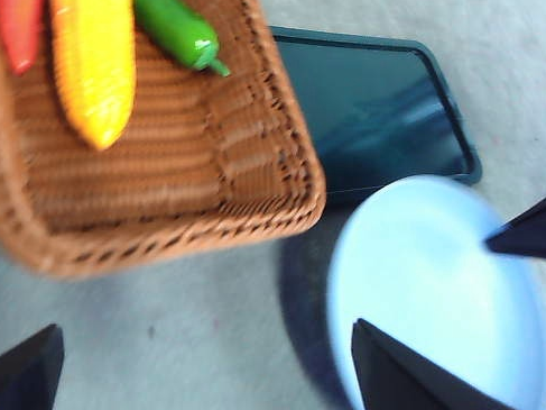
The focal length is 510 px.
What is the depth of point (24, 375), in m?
0.100
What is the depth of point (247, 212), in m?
0.320
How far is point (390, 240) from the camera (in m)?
0.416
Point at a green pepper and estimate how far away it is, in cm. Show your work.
Pixel: (169, 19)
Opposite edges: (152, 36), (182, 2)
Apparent size = √((182 - 152)² + (36 - 2)²) = 45 px
Real size ≈ 3.1 cm
Distance = focal length · real size / apparent size = 510 · 3.1 / 45 = 35.1 cm
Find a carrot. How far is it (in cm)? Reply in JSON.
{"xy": [19, 0], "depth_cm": 29.6}
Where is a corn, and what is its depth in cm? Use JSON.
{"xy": [94, 37], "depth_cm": 28.9}
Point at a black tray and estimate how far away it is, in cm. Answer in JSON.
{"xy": [369, 111], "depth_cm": 47.1}
